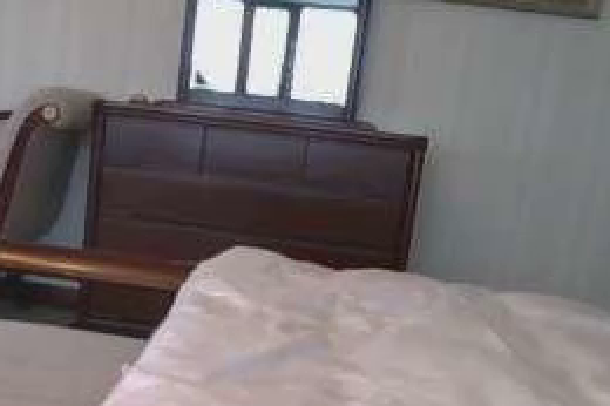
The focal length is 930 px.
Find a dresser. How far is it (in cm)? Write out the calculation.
Location: (191, 184)
Endpoints: (89, 171), (413, 210)
Span in pixels = √((413 - 89)² + (210 - 171)²) = 326 px
Real span ≈ 114.2 cm
Distance from the camera = focal length × real span / span in pixels = 930 × 114.2 / 326 = 325.8 cm
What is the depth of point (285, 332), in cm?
119.4
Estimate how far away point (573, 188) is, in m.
3.595
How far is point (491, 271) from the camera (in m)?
3.689
